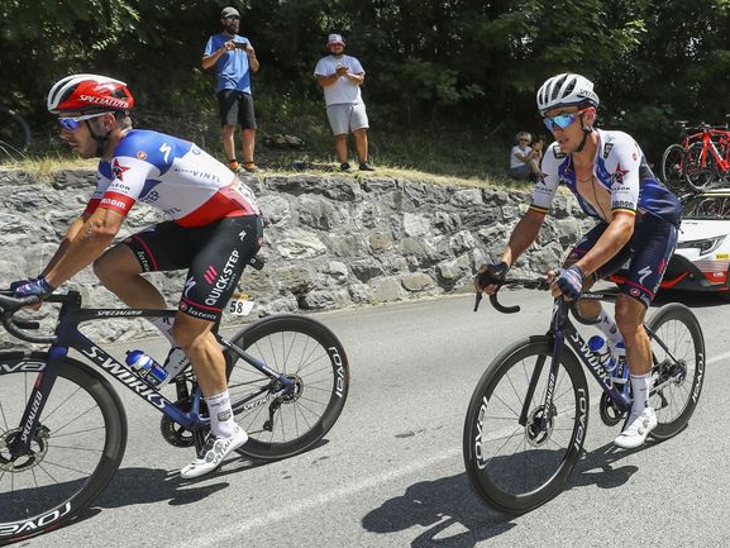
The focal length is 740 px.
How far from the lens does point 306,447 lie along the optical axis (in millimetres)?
4387

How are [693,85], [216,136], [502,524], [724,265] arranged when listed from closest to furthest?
[502,524] → [724,265] → [216,136] → [693,85]

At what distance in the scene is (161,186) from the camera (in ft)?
11.9

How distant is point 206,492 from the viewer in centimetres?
381

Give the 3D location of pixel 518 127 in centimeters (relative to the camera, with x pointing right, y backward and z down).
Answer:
(372, -1785, -356)

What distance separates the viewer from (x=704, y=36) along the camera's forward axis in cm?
1833

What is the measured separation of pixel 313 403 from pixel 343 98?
7279 mm

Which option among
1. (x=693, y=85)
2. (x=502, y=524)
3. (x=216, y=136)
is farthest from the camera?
(x=693, y=85)

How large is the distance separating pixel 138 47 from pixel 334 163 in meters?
4.74

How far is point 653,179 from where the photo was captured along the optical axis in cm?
407

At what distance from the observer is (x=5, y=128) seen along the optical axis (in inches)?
375

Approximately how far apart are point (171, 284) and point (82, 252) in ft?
16.8

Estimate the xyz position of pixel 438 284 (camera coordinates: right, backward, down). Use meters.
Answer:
(1.10, -11.08, 0.15)

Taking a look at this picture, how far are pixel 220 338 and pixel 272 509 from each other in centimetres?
95

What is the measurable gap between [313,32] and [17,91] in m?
7.16

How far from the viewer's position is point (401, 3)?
52.2 ft

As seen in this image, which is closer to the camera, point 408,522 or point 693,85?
point 408,522

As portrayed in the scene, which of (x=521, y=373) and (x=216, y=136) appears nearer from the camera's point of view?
(x=521, y=373)

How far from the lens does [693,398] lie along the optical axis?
4.64 meters

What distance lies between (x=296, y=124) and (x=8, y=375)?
1129 centimetres

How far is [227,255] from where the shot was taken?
3.74 metres

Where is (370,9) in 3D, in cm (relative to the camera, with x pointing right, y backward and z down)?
(11, -1566, -562)

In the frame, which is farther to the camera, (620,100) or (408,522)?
(620,100)
